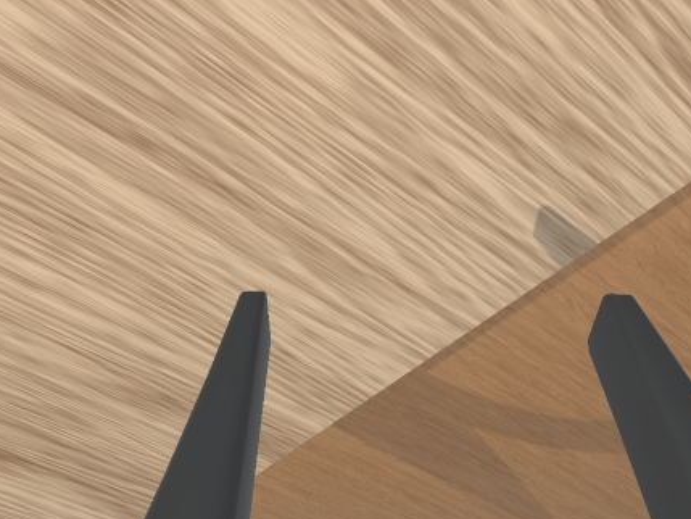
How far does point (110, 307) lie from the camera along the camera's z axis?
0.977 ft

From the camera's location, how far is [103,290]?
0.291 meters

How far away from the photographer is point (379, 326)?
0.306 meters

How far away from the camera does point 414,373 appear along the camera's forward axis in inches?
53.96

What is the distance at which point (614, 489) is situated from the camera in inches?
66.10

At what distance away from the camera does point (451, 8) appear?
0.201m

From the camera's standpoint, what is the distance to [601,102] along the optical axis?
0.224 meters

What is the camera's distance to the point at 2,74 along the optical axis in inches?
8.58

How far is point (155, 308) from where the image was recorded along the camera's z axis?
0.979ft
